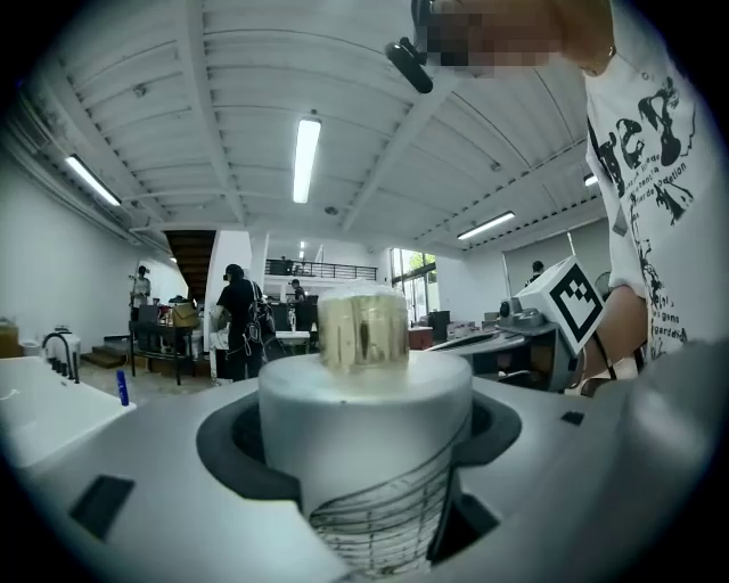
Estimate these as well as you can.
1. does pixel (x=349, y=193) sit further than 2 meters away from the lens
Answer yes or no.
yes
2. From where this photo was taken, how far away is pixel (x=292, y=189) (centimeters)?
241.9
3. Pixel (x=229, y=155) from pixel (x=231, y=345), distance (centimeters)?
234.3
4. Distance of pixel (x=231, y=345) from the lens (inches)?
59.3
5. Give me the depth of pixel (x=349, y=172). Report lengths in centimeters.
217.2
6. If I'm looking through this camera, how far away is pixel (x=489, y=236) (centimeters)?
418.2
